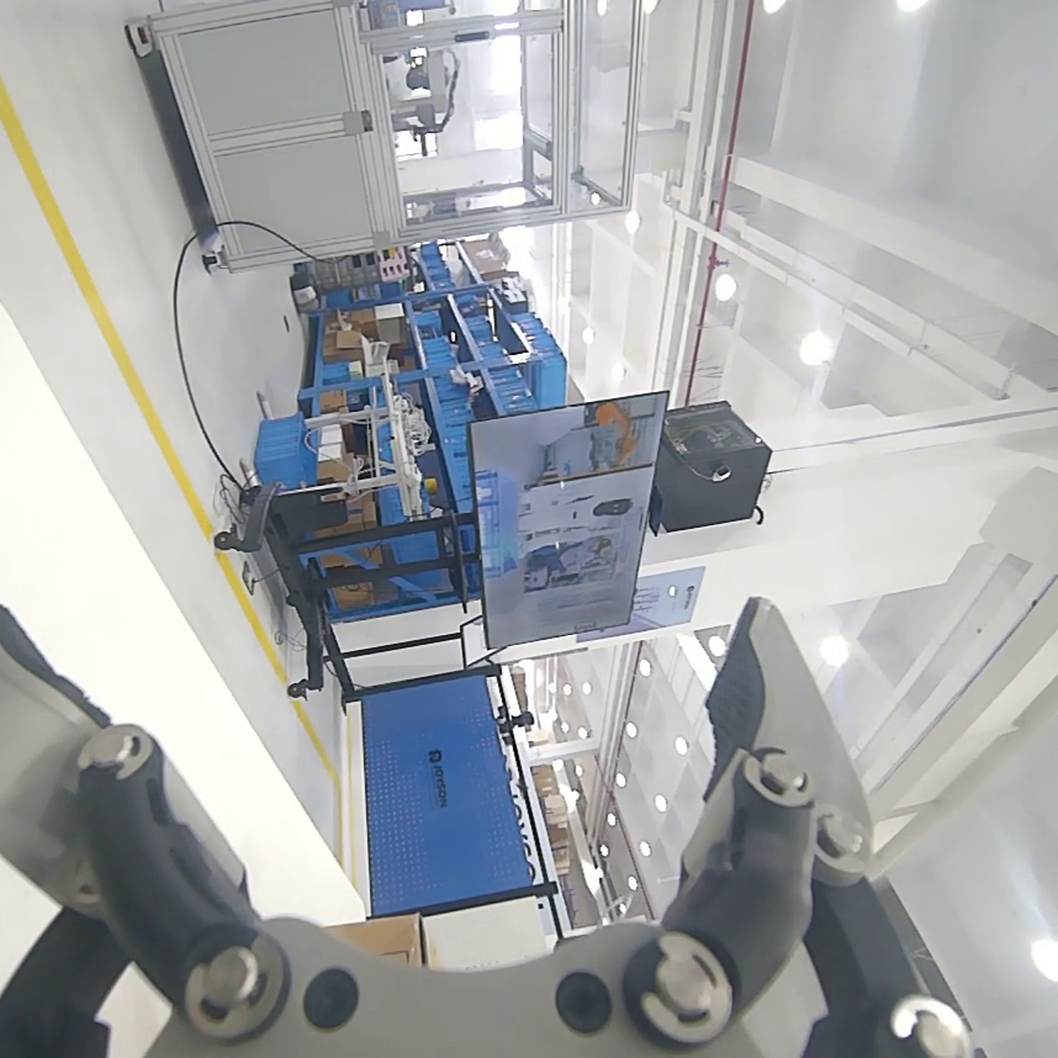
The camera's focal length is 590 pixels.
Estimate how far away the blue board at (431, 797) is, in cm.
392.2
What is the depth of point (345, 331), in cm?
466.0
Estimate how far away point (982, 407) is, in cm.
372.9
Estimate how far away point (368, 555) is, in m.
3.28
